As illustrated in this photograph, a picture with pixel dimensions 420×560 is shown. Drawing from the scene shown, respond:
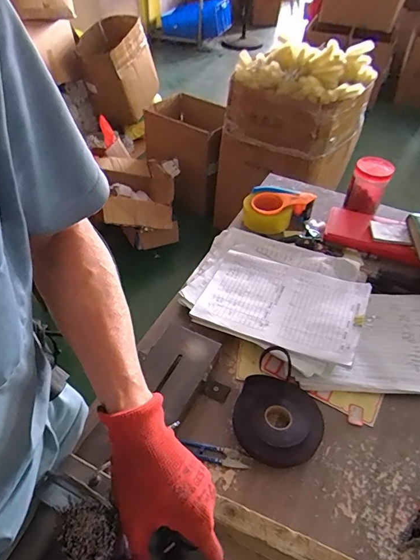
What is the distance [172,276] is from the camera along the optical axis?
2.171 meters

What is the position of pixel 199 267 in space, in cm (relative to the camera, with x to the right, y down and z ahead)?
(-2.3, -2.6, 87.7)

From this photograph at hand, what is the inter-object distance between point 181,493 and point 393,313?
633 mm

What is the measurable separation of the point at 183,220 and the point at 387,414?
151.5 centimetres

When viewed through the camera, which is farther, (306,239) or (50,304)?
(306,239)

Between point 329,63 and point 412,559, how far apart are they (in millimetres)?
1929

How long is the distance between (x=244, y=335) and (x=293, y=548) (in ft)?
1.134

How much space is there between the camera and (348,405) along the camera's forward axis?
0.671 metres

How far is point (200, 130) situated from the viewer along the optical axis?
200.1 centimetres

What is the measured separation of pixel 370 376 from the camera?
2.289 ft

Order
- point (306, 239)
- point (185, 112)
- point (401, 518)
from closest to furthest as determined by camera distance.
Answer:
point (401, 518) → point (306, 239) → point (185, 112)

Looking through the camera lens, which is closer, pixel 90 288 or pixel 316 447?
pixel 90 288

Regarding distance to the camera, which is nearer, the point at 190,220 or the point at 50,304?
the point at 50,304

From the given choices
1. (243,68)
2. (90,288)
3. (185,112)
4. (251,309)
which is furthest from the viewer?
(185,112)

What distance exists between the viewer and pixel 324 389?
2.235ft

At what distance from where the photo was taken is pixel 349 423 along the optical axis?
648mm

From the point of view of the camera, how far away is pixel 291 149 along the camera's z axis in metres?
1.736

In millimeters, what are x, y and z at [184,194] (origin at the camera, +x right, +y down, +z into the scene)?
(-125, -417, 2025)

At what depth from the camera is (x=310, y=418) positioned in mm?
639

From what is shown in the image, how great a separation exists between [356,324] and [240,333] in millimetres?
205

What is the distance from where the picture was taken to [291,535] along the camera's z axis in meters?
0.471

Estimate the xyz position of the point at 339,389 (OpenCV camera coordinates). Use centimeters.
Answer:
(21.8, 18.5, 68.6)

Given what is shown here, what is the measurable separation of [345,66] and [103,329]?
1.943 m
